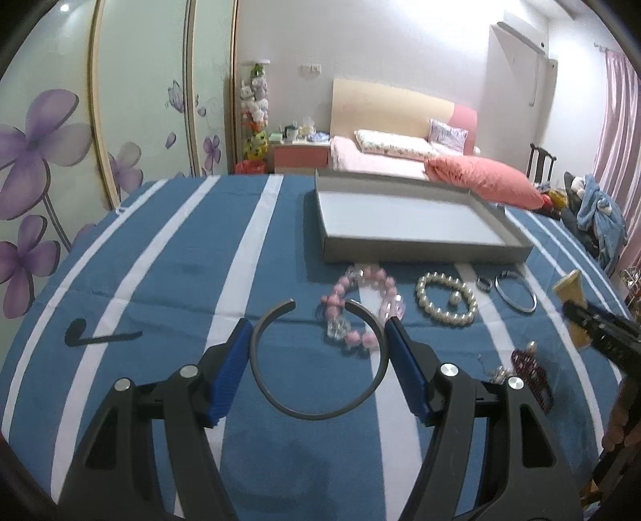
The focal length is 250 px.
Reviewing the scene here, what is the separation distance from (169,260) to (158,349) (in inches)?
4.71

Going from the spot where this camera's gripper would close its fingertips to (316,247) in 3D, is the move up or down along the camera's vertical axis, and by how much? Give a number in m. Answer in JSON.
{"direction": "up", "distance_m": 0.051}

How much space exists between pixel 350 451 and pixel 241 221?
11.47 inches

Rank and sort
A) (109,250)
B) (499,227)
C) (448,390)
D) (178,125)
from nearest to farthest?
(448,390)
(109,250)
(499,227)
(178,125)

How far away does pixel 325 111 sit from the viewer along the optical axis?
189.2 centimetres

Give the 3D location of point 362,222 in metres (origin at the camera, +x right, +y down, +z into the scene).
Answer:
(0.059, -0.054, 0.335)

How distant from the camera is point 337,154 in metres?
1.663

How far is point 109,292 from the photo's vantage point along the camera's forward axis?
0.652ft

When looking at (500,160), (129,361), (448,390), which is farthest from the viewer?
(500,160)

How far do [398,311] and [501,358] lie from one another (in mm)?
118

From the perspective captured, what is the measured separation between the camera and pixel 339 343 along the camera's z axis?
18.7cm

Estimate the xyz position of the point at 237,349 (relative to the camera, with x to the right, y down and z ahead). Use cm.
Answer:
(-3.2, 3.5, 8.9)

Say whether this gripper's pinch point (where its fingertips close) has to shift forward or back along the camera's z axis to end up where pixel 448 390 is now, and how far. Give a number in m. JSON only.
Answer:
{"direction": "back", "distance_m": 0.070}

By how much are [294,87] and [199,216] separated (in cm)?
202.2

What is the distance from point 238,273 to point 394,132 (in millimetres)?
2213

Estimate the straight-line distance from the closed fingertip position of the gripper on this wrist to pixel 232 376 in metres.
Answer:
0.061

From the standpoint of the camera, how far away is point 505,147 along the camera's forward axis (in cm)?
198.2

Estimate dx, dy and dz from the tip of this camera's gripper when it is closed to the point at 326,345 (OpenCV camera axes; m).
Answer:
(0.005, 0.031, 0.055)

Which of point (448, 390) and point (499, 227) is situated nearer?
point (448, 390)

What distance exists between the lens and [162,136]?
0.931 metres

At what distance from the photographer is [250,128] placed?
5.975 ft

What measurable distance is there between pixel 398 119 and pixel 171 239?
7.258 feet

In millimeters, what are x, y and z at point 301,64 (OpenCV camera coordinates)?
(-161, -1689, 1608)

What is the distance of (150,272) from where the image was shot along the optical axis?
23.0cm

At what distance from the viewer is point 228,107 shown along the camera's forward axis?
1713mm

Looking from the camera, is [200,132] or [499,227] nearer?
[499,227]

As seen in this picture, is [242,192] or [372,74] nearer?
[242,192]
